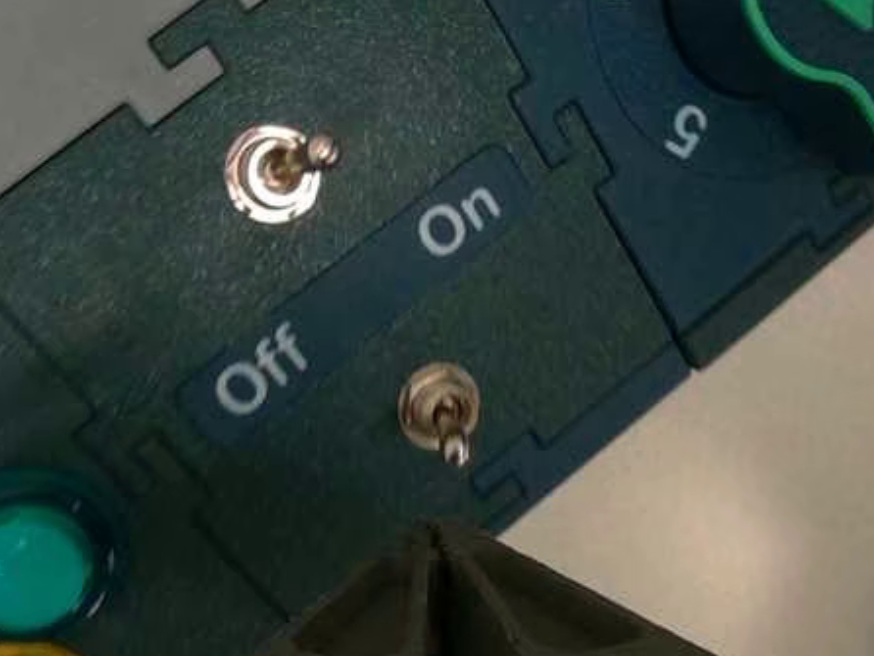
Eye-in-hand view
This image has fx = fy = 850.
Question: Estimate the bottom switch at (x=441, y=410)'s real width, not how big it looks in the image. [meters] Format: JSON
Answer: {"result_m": 0.017}

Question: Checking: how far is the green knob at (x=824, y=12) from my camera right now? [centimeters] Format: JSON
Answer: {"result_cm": 14.7}

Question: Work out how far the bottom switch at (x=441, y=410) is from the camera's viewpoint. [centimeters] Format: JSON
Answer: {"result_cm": 16.5}

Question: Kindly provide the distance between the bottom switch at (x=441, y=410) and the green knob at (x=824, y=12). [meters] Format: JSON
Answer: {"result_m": 0.097}

